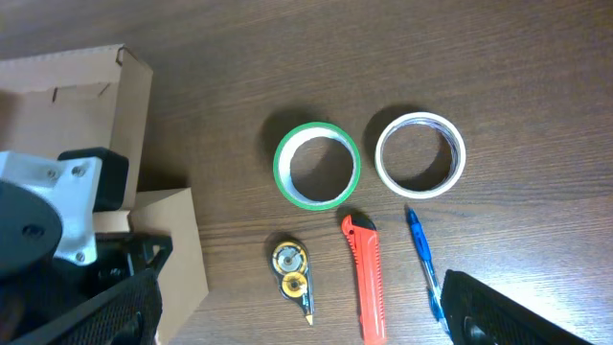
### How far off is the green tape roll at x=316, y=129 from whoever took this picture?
12.7in.

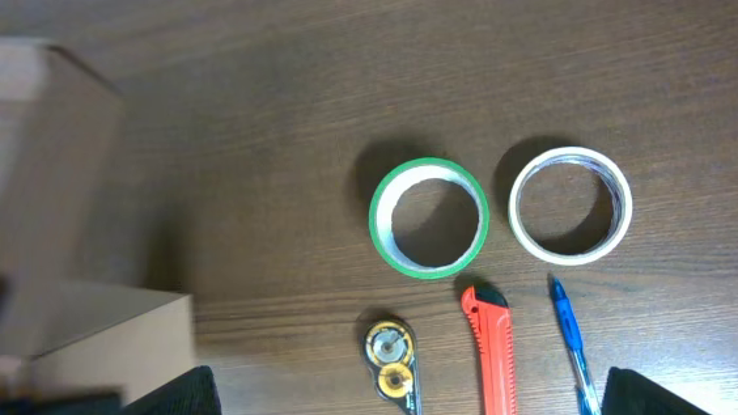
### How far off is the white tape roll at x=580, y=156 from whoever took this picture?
12.9in.

